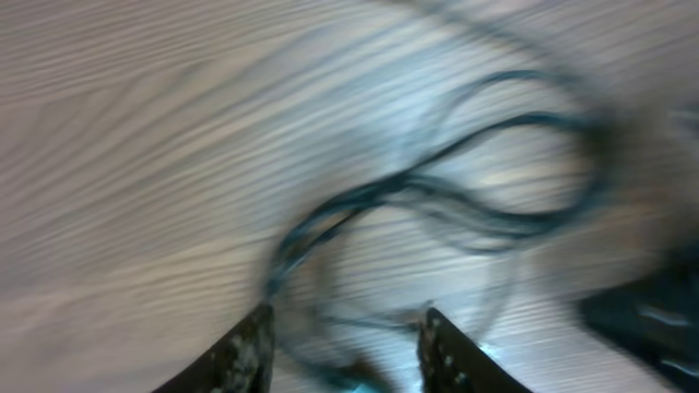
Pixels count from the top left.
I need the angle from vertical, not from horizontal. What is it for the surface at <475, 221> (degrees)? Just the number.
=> 90
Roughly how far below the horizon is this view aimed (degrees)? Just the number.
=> 86
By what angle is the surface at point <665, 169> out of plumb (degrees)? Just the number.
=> 90
